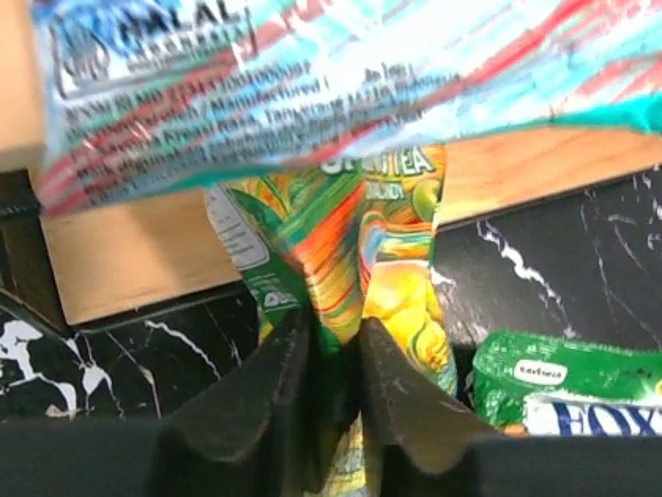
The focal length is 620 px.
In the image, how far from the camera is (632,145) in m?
0.296

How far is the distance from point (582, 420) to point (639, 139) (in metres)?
0.142

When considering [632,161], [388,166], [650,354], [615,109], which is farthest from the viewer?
[632,161]

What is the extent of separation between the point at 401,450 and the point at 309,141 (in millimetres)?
36

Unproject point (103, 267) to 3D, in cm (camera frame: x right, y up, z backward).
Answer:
(-8.1, -0.7, -22.1)

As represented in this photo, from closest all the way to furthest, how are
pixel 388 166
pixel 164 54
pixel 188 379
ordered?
pixel 164 54 < pixel 388 166 < pixel 188 379

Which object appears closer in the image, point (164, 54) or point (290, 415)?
point (164, 54)

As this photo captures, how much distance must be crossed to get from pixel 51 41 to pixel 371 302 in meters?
0.095

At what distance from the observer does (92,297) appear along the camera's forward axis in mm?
219

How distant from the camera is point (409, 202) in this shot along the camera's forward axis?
0.144 metres

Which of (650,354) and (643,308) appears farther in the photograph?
(643,308)

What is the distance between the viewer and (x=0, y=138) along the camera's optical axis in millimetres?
73

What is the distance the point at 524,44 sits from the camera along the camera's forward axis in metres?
0.073

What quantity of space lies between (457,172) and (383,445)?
0.203 m

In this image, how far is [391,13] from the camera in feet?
0.219

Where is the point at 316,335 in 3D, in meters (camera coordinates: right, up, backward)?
(-0.003, -0.019, -0.132)

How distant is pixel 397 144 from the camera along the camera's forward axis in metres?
0.075

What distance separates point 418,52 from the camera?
0.226 feet

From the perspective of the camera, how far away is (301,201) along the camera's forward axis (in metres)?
0.126

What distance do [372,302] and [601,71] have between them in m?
0.078

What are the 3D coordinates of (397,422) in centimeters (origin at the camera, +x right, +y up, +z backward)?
(0.9, -2.4, -8.3)

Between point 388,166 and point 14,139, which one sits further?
point 388,166

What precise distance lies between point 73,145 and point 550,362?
232 millimetres
